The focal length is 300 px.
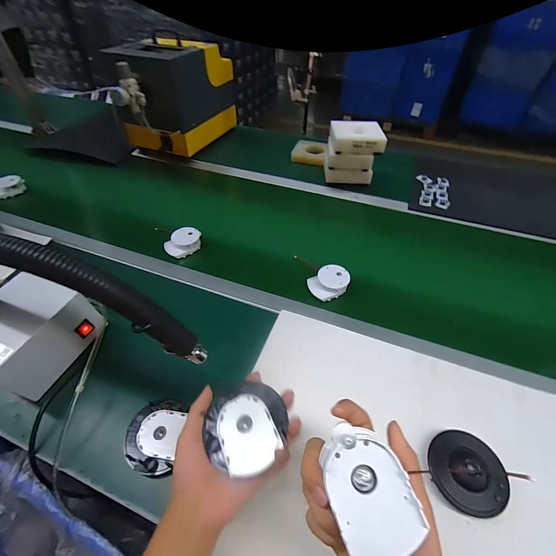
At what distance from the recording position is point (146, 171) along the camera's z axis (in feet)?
3.609

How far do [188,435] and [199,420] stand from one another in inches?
0.73

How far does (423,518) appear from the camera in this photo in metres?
0.207

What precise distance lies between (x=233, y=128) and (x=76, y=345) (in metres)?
0.952

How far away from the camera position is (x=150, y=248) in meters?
1.226

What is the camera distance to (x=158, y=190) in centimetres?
115.5

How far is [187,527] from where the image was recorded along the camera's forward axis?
28.6 cm

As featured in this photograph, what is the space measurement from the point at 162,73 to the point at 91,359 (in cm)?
75.8

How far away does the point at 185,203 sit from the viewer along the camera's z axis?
3.773ft

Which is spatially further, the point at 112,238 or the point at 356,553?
the point at 112,238

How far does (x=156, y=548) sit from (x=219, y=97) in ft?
3.788

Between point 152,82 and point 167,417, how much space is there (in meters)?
0.861

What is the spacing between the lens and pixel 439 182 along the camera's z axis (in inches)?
35.01

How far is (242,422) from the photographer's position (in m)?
0.335

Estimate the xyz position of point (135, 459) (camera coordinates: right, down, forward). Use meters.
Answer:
(-0.195, 0.248, 0.404)

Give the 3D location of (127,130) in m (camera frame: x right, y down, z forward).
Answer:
(-0.494, -0.485, 0.972)

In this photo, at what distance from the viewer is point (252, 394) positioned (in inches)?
13.86

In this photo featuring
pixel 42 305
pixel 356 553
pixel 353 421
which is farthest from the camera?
pixel 42 305

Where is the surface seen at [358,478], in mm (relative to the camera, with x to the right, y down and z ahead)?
(60, 150, 221)

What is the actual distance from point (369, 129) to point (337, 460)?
84.8 cm

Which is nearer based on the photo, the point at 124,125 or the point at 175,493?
the point at 175,493

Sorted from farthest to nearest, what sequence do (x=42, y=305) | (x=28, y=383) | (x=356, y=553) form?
1. (x=42, y=305)
2. (x=28, y=383)
3. (x=356, y=553)

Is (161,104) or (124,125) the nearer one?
(161,104)
